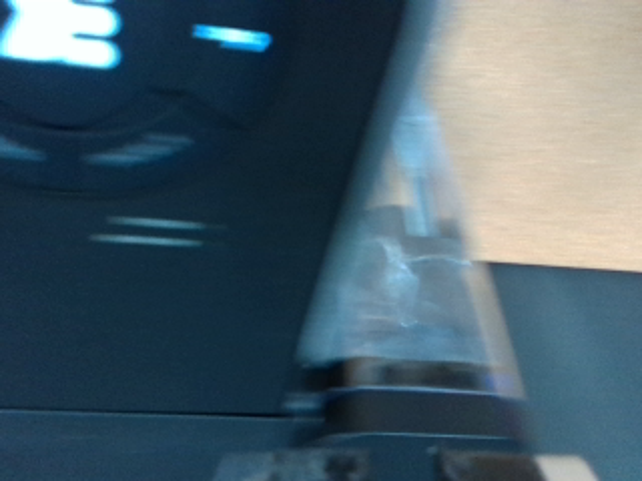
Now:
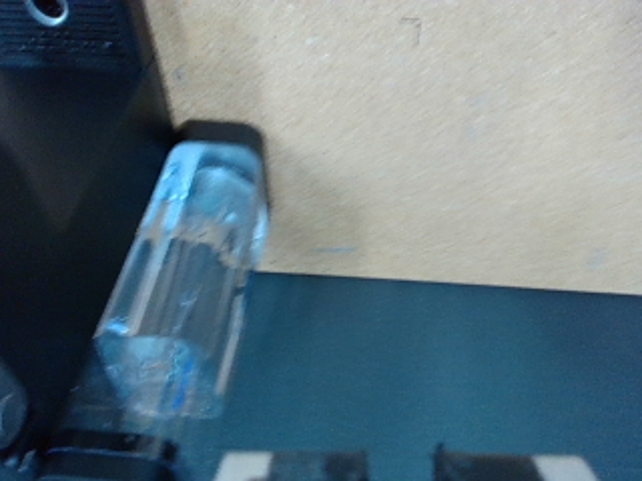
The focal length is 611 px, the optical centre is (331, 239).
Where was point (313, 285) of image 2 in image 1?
hidden
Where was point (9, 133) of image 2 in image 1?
out of view
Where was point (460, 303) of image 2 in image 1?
[563, 287]
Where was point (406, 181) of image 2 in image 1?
[550, 121]
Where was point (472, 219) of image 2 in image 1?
[604, 177]
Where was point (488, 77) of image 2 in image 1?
out of view
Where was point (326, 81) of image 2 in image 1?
out of view
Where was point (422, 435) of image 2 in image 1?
[580, 434]
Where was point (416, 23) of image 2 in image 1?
out of view
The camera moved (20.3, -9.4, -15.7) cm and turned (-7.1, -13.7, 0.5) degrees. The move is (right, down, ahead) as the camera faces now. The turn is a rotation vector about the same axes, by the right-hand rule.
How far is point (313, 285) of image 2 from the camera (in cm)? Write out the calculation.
Match in image 1: hidden, so can't triangulate
Depth ≈ 67.7 cm
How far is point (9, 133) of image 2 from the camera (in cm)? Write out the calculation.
Match in image 1: out of view, so can't triangulate
Depth ≈ 41.5 cm
